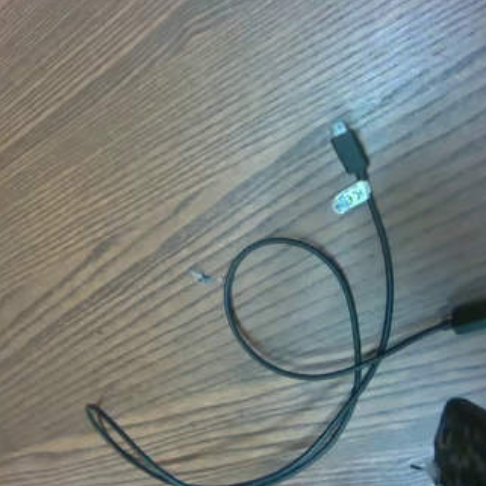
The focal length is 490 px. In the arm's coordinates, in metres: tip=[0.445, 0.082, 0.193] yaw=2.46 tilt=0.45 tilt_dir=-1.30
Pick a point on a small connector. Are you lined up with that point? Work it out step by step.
Small connector: pixel (479, 314)
Where the gripper would land: (330, 246)
Gap right in the image ≈ 0.076 m
Gap up in the image ≈ -0.029 m
Image right, in the arm's axes = (cos(yaw), sin(yaw)) = (cos(2.46), sin(2.46)) = (-0.777, 0.630)
Image up, in the arm's axes = (-sin(yaw), cos(yaw)) = (-0.630, -0.777)
Move = gap right × image right + gap up × image up = 0.076 × (-0.777, 0.630) + (-0.029) × (-0.630, -0.777) = (-0.041, 0.070) m
Target = tip + move = (0.445, 0.082) + (-0.041, 0.070) = (0.404, 0.152) m
Length of the move = √((-0.041)² + 0.070²) = 0.081 m
Lined up (within 0.02 m)? 0.081 ≥ 0.02, so no
